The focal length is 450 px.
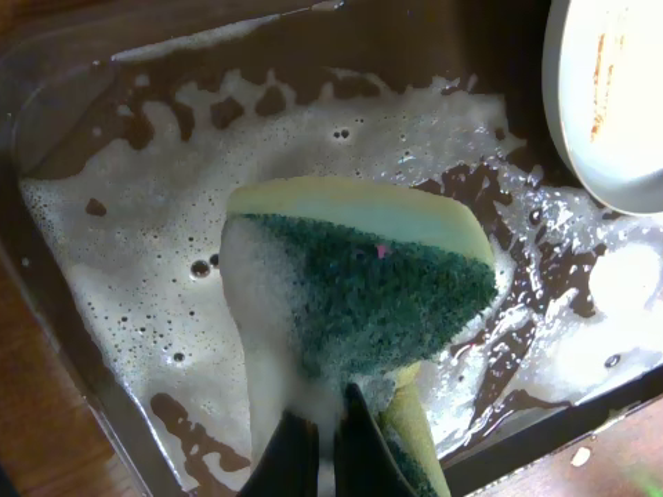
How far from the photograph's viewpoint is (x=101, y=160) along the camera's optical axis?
173mm

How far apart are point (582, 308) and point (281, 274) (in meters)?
0.253

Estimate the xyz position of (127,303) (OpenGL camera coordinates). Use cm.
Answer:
(-8.8, -2.4, -19.2)

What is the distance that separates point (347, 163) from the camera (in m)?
0.203

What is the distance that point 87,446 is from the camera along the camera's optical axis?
209mm

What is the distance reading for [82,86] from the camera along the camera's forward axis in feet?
0.537

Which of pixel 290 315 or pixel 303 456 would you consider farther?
pixel 290 315

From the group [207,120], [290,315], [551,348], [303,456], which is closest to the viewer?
[303,456]

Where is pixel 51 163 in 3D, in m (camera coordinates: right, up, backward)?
(-0.106, 0.032, -0.168)

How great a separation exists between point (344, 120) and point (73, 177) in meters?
0.112

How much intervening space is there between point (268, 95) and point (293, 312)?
4.75 inches

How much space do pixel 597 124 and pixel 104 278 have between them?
0.250 m

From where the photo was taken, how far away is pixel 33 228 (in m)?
0.172

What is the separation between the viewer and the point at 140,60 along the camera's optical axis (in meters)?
0.166

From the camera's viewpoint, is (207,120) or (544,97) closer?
(207,120)

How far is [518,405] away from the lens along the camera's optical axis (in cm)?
28.9

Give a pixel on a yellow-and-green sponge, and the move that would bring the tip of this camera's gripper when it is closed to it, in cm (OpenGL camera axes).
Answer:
(365, 282), offset (0.8, 2.7, 0.5)

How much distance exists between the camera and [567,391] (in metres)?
0.299
